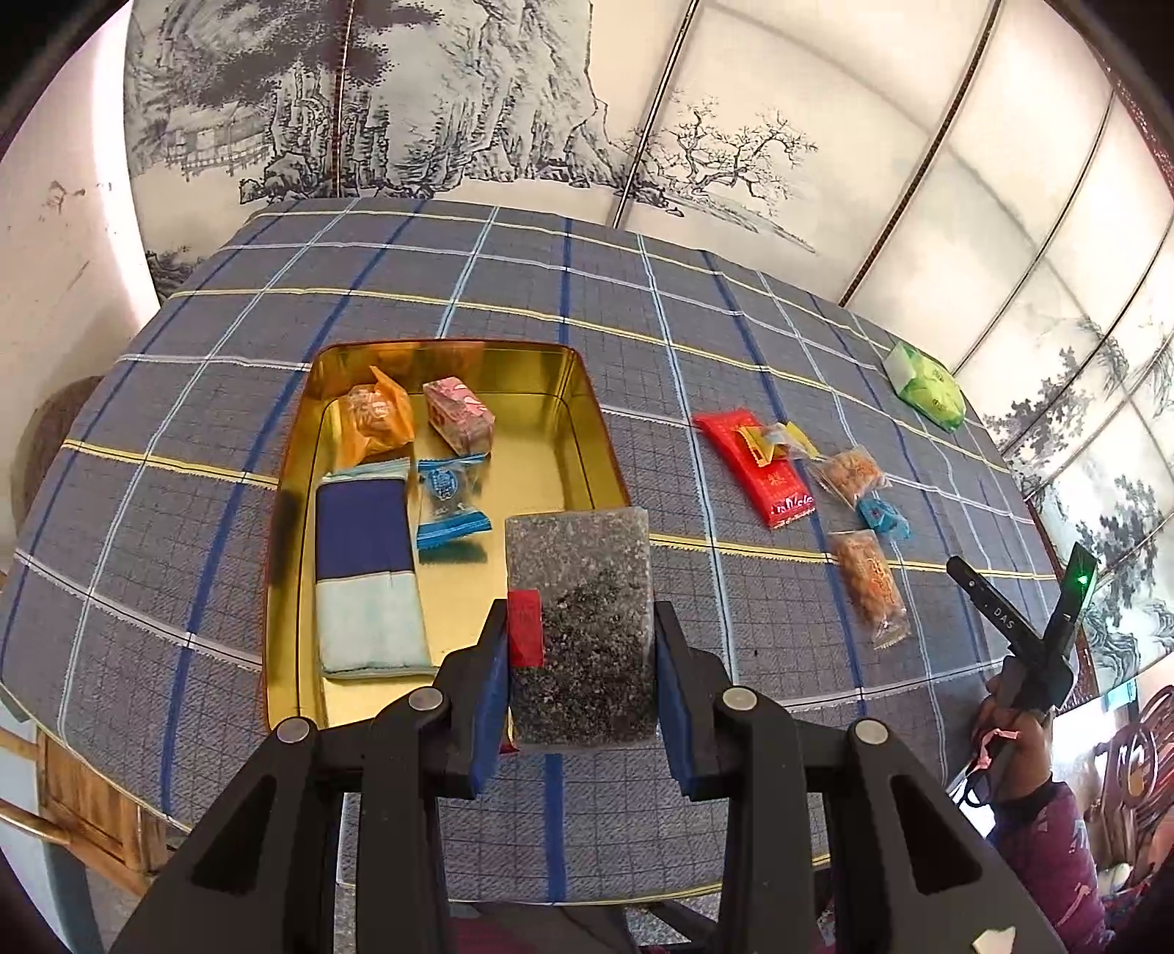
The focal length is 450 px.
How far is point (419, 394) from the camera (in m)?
0.299
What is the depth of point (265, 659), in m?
0.141
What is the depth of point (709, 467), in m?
0.334
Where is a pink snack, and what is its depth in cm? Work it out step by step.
Pixel: (458, 412)
Edge pixels: (439, 432), (478, 398)
Span in the image = sqrt((478 - 439)^2 + (432 - 398)^2) = 52 px
Physical span: about 3.2 cm
Distance = focal length * physical span / span in the image = 450 * 3.2 / 52 = 27.7 cm
